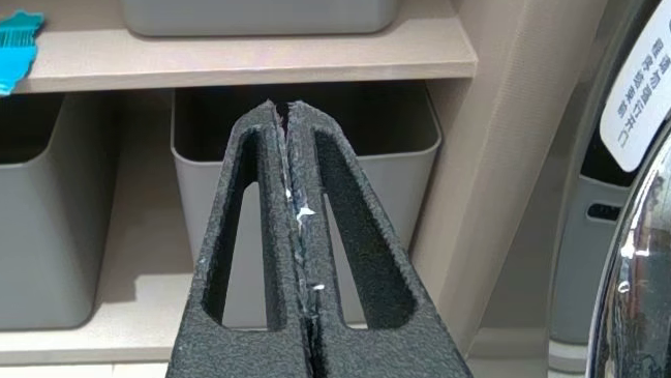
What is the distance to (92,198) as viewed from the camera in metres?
0.79

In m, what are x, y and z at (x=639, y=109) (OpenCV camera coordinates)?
(0.143, -0.039, 0.345)

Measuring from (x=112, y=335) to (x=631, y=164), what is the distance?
2.136 ft

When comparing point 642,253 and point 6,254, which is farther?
point 6,254

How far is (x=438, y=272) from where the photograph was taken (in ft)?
2.31

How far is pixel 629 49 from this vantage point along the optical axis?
36.4cm

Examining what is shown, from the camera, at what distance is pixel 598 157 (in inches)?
15.24

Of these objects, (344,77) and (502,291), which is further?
(502,291)

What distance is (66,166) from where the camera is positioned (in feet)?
2.17

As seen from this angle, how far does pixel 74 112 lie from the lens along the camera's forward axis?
2.245ft

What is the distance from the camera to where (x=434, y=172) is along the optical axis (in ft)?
2.26

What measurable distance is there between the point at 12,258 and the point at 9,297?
79 mm

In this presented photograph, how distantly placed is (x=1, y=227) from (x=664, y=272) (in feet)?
1.88

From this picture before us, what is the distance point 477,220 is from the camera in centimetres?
62.3

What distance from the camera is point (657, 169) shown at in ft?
1.10

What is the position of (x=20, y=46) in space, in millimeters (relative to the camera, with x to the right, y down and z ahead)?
(-264, -119, 523)

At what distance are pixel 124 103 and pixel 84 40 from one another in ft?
1.65

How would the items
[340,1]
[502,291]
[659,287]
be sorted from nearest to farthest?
[659,287], [340,1], [502,291]

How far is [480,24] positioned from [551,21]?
8.6 cm

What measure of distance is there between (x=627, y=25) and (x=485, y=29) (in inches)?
7.19

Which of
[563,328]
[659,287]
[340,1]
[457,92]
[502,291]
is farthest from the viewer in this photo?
[502,291]

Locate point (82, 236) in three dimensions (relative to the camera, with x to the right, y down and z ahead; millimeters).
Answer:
(-290, 55, 737)

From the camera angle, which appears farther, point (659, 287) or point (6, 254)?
point (6, 254)
